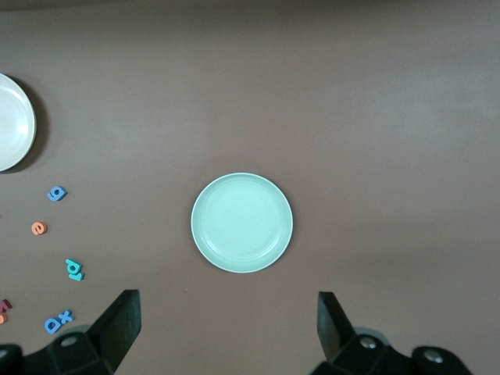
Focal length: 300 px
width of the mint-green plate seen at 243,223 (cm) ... 20.0
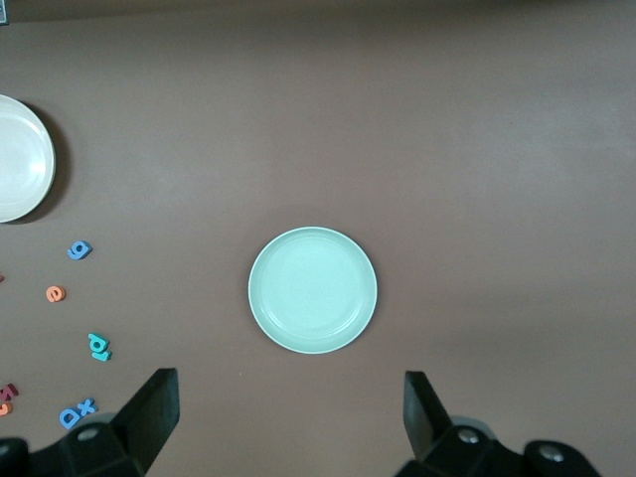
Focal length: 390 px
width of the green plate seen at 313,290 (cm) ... 20.0
